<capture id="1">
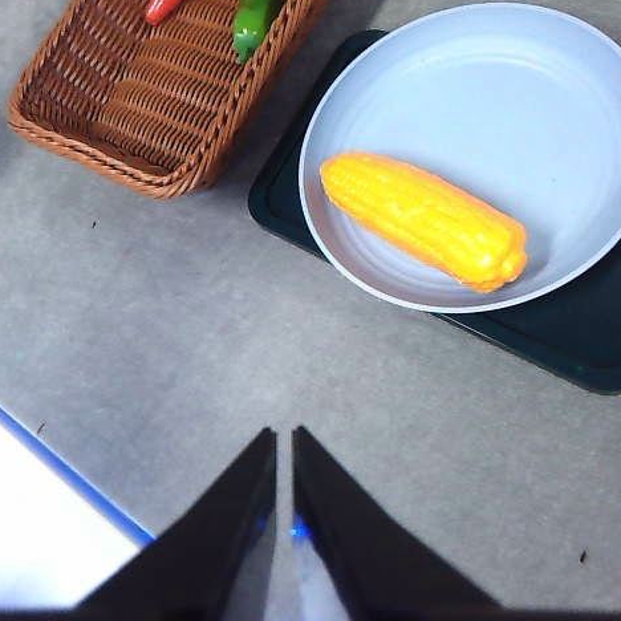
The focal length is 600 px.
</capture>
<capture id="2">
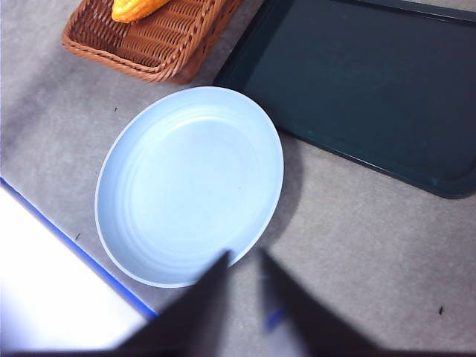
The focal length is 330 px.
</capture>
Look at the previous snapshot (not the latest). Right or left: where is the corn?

right

